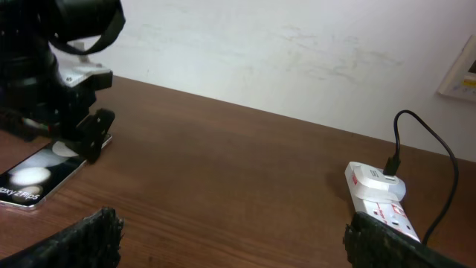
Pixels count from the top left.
the phone at (30, 182) ahead of fingertips along the approach axis:
6.5 inches
sideways alignment to the phone at (30, 182):
9.9 inches to the left
